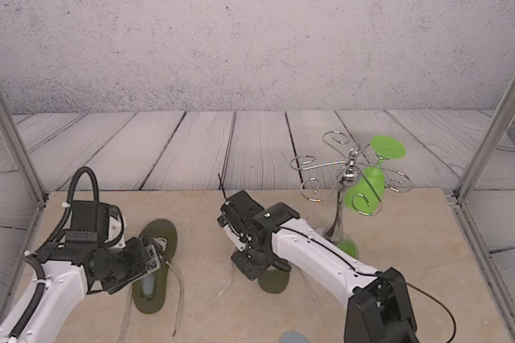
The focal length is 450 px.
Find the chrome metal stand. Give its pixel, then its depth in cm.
(343, 166), 88.3 cm
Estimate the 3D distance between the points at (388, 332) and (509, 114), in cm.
72.9
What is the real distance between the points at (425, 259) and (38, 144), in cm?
101.1
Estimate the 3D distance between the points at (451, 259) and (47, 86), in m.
1.044
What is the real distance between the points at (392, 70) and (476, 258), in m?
0.512
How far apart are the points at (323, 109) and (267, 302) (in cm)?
48.2
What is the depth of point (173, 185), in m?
1.256
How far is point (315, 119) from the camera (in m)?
1.105
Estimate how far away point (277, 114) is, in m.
1.089
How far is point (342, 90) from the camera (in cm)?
104.2
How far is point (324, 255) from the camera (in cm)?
67.8
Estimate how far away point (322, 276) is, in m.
0.686
